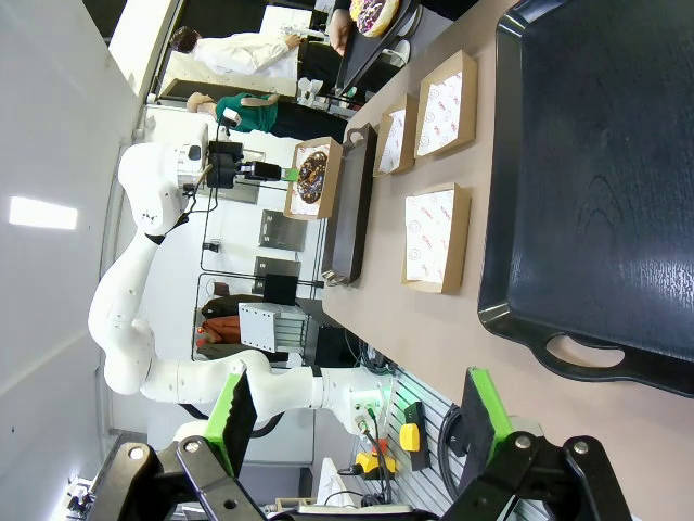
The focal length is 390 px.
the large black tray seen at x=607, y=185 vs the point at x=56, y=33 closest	the large black tray seen at x=607, y=185
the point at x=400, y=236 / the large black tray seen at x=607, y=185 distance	44 cm
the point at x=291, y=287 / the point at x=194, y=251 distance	219 cm
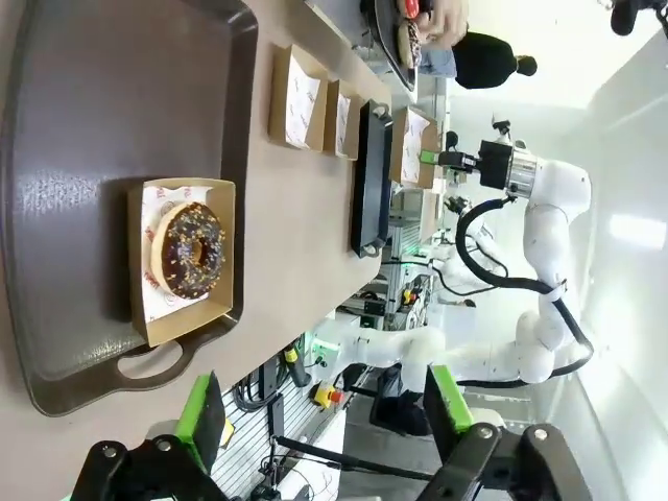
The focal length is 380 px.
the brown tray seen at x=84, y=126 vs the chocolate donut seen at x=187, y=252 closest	the brown tray
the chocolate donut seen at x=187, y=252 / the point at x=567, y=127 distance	475 cm
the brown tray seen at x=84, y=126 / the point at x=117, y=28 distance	9 cm
